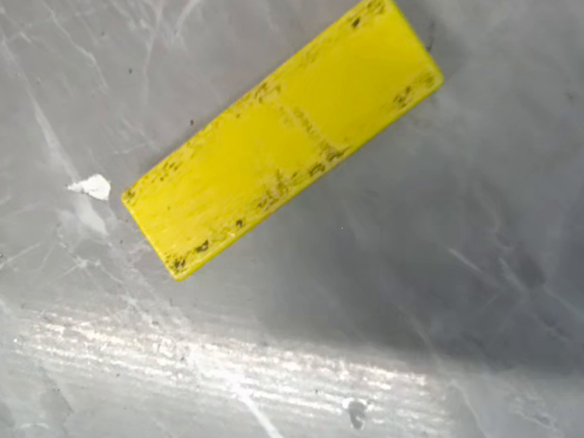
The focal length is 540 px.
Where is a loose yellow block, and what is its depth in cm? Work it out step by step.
Position in the image: (283, 133)
Edges: (145, 237), (415, 33)
Size in the image = √((415 − 145)² + (237 − 33)²) = 338 px
True size ≈ 9.0 cm
Distance from the camera = focal length × true size ÷ size in the image = 540 × 9.0 ÷ 338 = 14.4 cm
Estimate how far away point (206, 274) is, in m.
0.166
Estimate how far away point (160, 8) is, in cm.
16.2
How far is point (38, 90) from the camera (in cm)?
16.8
